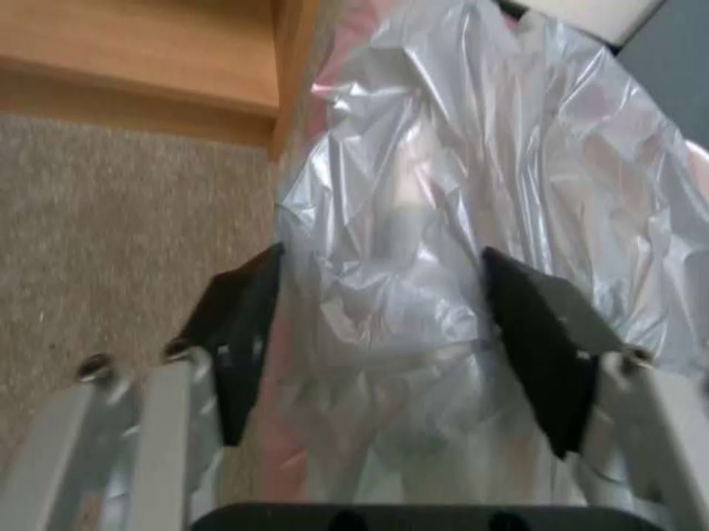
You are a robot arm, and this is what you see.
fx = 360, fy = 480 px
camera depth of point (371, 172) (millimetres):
117
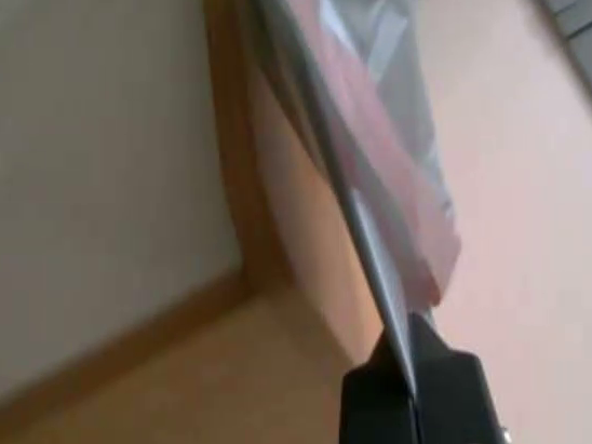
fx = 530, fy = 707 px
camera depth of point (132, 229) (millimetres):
196
